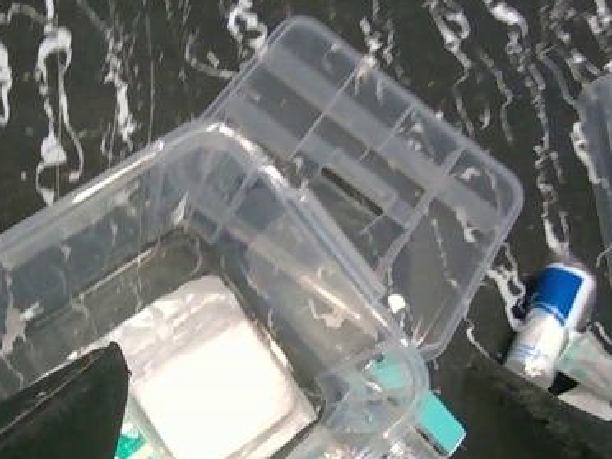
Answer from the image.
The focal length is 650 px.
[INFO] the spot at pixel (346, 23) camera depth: 485 millimetres
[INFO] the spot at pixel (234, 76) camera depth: 441 millimetres
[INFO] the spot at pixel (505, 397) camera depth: 117 millimetres
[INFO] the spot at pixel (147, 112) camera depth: 416 millimetres
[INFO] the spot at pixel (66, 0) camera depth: 426 millimetres
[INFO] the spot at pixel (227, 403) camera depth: 346 millimetres
